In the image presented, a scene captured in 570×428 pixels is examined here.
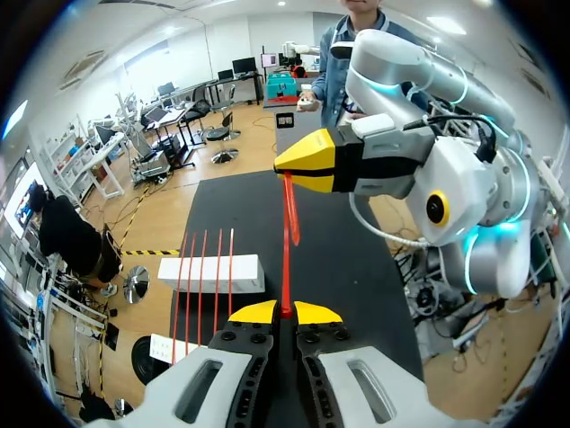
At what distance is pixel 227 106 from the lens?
2279 millimetres

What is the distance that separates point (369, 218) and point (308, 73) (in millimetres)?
4454

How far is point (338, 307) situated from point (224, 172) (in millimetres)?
2129

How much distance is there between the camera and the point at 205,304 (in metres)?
0.457

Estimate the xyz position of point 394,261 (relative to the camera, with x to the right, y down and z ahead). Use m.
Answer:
(0.341, 0.145, 0.512)

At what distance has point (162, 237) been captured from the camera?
5.263 feet

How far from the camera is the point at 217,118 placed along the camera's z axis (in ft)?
11.623

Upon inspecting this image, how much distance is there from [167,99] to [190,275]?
5.391m

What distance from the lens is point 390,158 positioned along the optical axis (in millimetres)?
131

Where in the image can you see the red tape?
(286,269)

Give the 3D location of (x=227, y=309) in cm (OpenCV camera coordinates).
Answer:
(-15.5, 25.6, 45.0)

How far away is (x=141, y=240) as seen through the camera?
1583 millimetres

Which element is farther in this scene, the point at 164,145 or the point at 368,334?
the point at 164,145

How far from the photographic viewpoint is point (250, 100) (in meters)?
4.082

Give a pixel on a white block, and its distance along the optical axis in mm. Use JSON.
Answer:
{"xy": [210, 272], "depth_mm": 411}

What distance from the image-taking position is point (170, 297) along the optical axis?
1.211 meters

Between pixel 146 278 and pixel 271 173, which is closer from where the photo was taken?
pixel 271 173

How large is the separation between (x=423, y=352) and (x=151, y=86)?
23.484 ft
